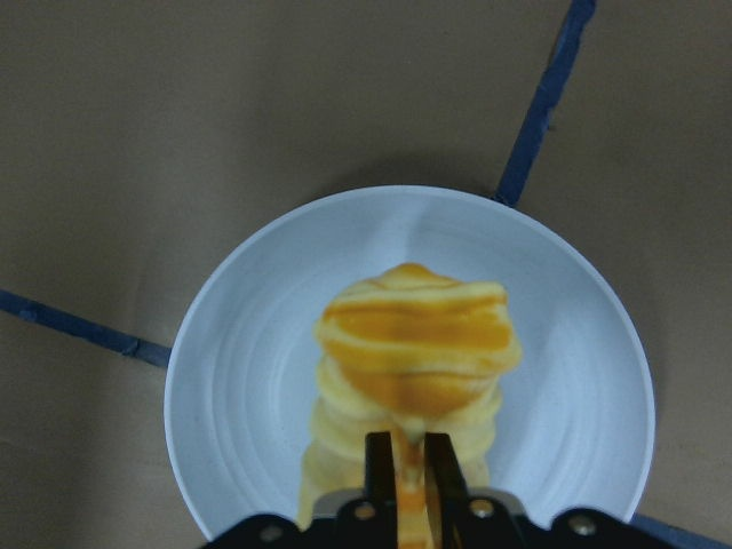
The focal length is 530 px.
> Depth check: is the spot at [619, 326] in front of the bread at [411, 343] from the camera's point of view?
No.
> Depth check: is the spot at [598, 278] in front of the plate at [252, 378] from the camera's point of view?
Yes.
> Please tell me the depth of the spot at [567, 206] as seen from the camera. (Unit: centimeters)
21.9
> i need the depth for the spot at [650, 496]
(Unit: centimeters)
23.9
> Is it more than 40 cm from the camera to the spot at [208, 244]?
No.
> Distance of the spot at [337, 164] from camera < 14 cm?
No.
